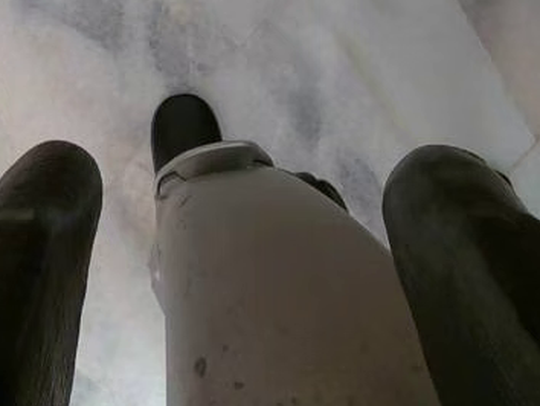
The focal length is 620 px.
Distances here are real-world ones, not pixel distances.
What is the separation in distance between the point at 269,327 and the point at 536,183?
2.049ft

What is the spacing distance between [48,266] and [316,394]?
0.180 ft

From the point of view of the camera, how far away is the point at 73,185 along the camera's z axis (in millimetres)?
89

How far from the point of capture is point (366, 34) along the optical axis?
2.051 ft

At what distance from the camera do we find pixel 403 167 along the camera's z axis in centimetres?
10.2

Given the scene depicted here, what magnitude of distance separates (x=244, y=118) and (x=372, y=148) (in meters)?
0.135

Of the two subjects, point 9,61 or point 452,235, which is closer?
point 452,235

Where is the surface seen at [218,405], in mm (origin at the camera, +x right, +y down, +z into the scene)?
(-9, 35, 111)

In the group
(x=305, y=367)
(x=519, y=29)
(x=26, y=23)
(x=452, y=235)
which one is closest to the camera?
(x=452, y=235)

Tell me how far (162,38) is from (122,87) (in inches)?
2.44

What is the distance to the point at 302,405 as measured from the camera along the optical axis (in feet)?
0.344

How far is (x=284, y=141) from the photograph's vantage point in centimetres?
63.0

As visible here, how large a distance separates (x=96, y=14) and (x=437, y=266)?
1.835 ft

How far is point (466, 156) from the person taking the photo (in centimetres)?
9.9

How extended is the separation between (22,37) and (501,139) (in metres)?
0.496

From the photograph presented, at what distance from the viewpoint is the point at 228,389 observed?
113mm

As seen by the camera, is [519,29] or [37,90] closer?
[37,90]

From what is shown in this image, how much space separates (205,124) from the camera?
0.589 meters

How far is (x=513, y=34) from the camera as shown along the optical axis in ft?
2.128

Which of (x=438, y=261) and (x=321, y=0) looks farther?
(x=321, y=0)

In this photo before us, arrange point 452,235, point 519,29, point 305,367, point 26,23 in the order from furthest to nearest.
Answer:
point 519,29
point 26,23
point 305,367
point 452,235

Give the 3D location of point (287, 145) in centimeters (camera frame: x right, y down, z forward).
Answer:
(1.7, -5.8, 63.1)

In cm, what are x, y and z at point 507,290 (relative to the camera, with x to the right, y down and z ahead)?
(2.5, 0.9, 7.1)
